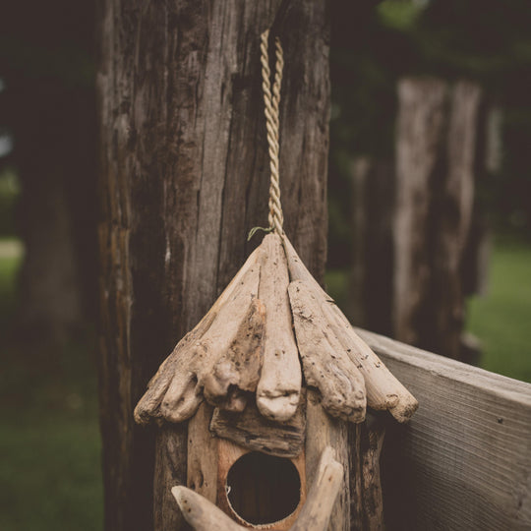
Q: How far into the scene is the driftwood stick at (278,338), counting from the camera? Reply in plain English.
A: 53.0 centimeters from the camera.
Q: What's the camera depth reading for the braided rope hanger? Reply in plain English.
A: That's 58.3 centimeters.
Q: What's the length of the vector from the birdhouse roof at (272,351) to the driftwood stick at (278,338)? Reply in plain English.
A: roughly 1.4 centimeters
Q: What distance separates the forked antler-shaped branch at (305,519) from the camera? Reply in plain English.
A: Roughly 48.7 centimeters from the viewpoint.
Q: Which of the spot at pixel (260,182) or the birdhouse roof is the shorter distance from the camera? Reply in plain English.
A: That would be the birdhouse roof.
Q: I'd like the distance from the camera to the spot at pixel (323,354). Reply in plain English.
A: 52.2 centimeters.
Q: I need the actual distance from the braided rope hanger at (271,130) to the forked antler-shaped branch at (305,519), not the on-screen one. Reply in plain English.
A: 31.5 centimeters
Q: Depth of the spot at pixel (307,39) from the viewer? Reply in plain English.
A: I'd say 63.2 centimeters.
